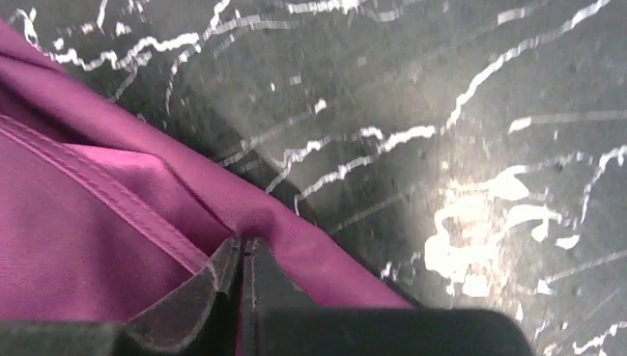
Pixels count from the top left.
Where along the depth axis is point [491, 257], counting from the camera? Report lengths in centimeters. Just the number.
15.1
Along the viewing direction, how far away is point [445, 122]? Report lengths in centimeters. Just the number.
15.2
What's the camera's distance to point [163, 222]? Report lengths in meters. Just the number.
0.149
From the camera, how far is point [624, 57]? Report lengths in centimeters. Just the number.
14.3
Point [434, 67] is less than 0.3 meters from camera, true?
Yes.
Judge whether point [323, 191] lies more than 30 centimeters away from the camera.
No.
